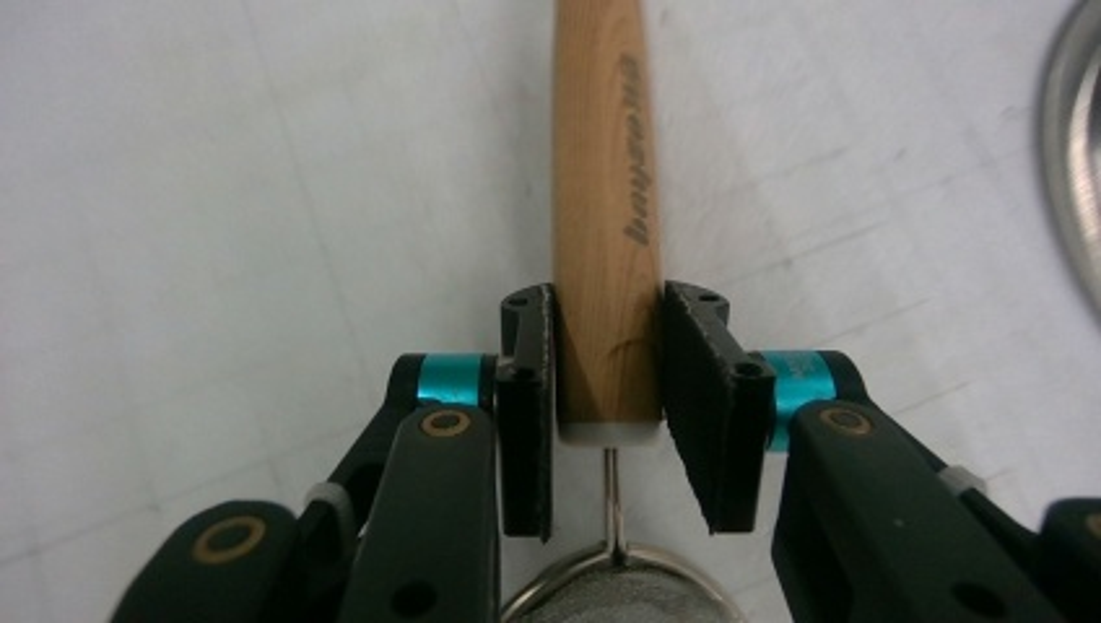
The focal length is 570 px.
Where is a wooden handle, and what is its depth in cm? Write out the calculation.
Pixel: (606, 180)
Endpoints: (554, 223), (658, 223)
Size in pixels = 658 - 554 = 104 px
Physical size ≈ 1.7 cm
Depth = focal length * physical size / size in pixels = 570 * 1.7 / 104 = 9.3 cm
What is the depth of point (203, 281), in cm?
12.7
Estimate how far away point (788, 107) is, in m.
0.140
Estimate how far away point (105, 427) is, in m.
0.120
